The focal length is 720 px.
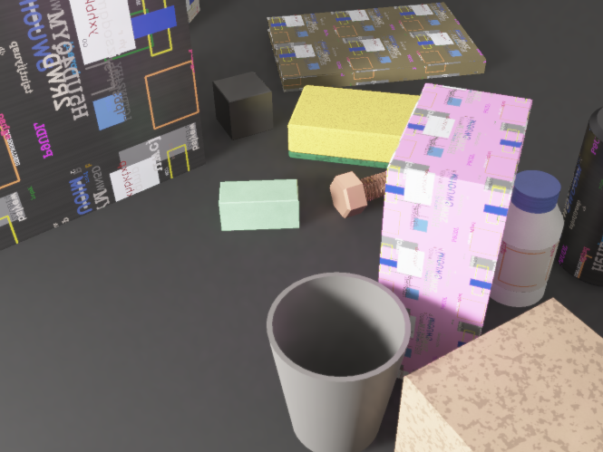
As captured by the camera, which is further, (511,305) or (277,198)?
(277,198)

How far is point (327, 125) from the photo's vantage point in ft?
2.079

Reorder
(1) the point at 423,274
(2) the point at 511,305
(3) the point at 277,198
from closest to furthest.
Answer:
(1) the point at 423,274
(2) the point at 511,305
(3) the point at 277,198

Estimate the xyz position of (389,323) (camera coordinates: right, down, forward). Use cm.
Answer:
(5.0, 5.6, 41.3)

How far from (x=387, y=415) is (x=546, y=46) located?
0.532 metres

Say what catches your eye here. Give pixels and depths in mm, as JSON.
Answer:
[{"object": "cup", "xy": [337, 344], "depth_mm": 447}, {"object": "bottle", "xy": [528, 240], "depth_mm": 476}, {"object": "book", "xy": [372, 46], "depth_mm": 786}, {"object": "block", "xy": [243, 105], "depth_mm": 662}]

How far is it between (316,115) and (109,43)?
0.652ft

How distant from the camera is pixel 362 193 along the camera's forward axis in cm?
57.8

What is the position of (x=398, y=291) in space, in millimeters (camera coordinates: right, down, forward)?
(56, 38, 420)

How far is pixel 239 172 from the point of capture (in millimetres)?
643

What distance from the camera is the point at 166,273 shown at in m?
0.547

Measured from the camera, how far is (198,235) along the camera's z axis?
1.903 feet

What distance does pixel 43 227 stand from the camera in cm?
58.1

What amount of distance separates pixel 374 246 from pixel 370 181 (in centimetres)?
5.8

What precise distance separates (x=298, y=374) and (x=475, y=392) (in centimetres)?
9.0

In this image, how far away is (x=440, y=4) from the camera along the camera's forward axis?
2.842 ft

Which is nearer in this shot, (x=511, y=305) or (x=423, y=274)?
(x=423, y=274)

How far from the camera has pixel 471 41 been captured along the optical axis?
2.598ft
